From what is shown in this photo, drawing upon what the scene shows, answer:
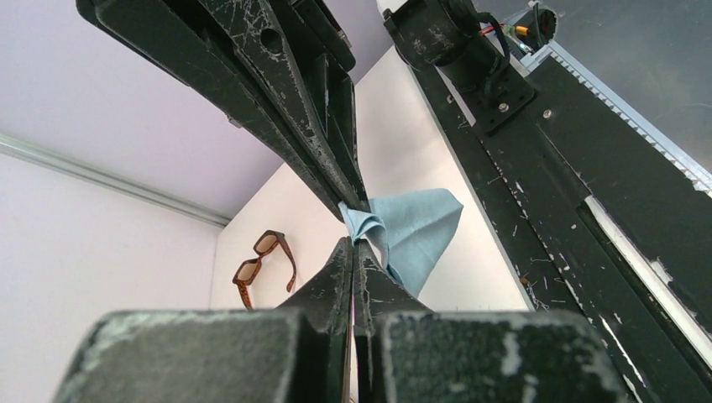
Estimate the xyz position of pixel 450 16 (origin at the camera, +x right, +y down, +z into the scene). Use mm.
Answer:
(93, -191, 366)

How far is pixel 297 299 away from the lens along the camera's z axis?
8.5cm

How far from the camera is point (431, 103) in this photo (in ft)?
1.788

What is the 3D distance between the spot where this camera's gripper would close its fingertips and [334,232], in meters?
0.451

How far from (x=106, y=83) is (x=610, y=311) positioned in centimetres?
88.6

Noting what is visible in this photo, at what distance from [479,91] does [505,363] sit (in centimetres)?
47.4

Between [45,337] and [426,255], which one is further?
[45,337]

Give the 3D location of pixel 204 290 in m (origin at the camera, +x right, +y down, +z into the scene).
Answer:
(-0.382, 0.213, 0.890)

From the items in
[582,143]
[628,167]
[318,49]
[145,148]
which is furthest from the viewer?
[145,148]

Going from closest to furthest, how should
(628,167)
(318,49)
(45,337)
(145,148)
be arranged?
(318,49) < (628,167) < (45,337) < (145,148)

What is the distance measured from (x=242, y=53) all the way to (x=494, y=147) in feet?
1.155

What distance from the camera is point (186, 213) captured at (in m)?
0.978

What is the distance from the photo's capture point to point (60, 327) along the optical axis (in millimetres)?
653

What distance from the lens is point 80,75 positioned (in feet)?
2.284

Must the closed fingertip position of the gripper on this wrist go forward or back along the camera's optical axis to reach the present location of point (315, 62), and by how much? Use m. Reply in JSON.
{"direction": "forward", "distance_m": 0.022}

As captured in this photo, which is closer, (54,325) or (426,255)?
(426,255)

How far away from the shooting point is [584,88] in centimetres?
36.1

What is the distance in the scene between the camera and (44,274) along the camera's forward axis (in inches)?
26.84

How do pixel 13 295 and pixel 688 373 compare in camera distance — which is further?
pixel 13 295

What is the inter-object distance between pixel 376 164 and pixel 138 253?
61.7cm

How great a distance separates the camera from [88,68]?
68.9 cm

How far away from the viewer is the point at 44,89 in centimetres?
70.4

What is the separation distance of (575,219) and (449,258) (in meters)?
0.134

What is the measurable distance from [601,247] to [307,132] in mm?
281

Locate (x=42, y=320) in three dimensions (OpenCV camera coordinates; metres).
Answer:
(-0.567, 0.207, 0.642)

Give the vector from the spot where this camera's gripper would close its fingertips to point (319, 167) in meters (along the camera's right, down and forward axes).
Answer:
(-0.015, -0.033, 0.003)

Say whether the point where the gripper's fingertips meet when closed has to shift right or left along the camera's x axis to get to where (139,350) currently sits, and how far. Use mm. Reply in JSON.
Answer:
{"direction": "left", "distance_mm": 17}
